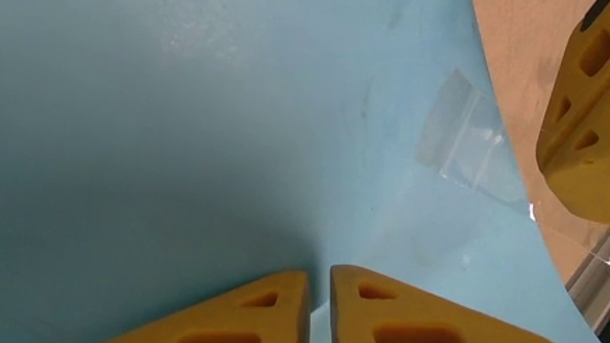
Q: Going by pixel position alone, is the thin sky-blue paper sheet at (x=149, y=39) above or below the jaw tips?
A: above
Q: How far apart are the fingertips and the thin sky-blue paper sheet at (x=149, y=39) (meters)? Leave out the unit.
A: 0.053
